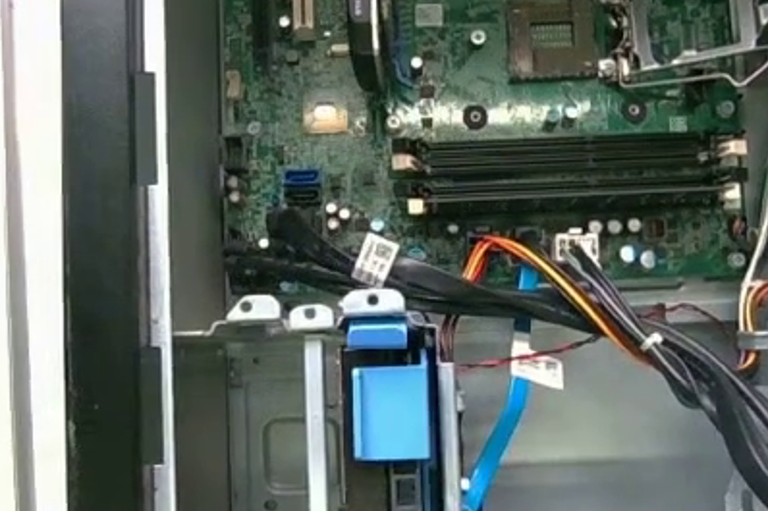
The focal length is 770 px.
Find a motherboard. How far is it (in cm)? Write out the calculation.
Pixel: (487, 27)
Opposite edges: (224, 53), (743, 53)
Apparent span = 743 - 224 = 519 px
True span ≈ 23.8 cm
Distance = focal length × true span / apparent span = 770 × 23.8 / 519 = 35.3 cm
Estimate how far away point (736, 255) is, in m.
0.353
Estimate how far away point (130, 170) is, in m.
0.205
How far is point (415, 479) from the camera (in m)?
0.219
